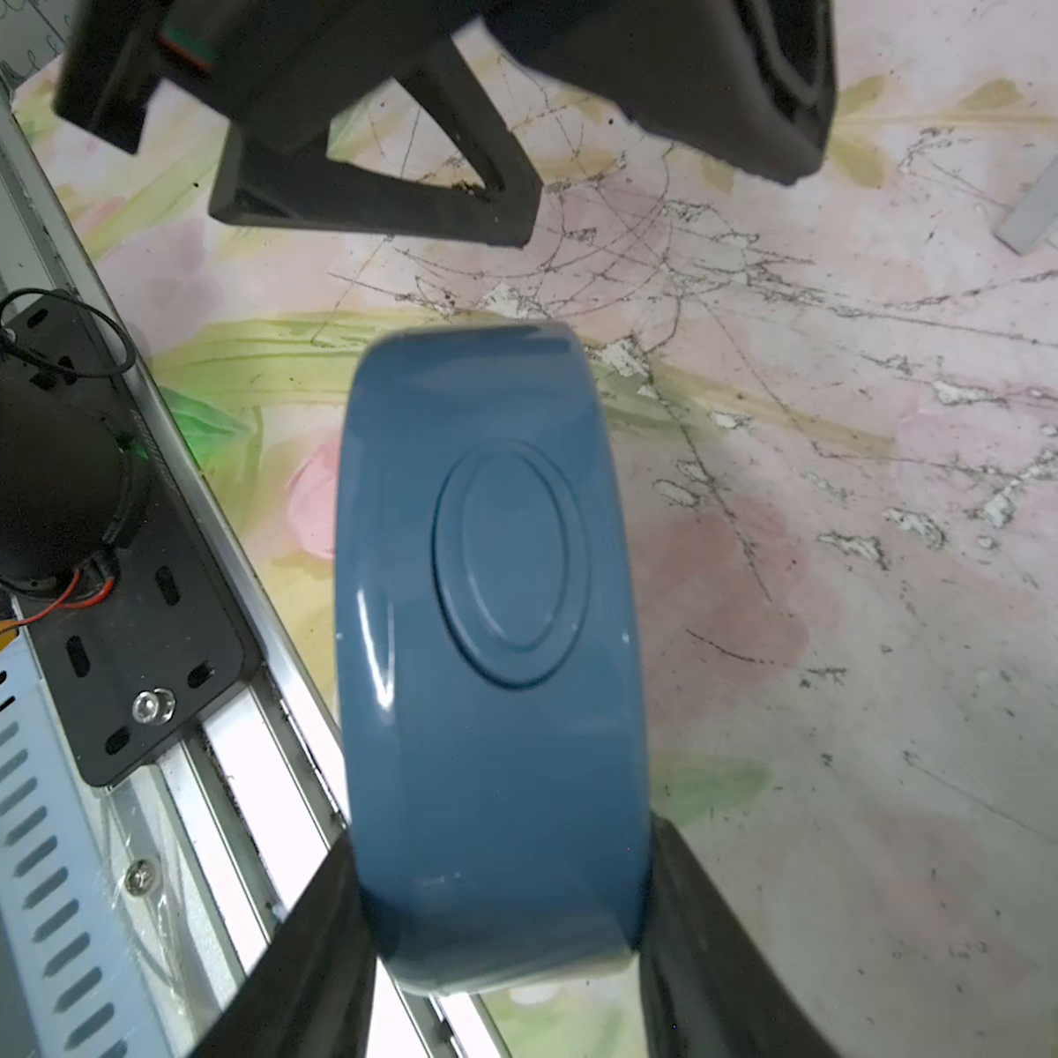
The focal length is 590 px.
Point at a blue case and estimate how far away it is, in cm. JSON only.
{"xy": [487, 619], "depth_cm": 7.3}
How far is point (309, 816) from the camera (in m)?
0.195
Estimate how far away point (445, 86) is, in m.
0.136
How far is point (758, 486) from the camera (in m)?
0.197
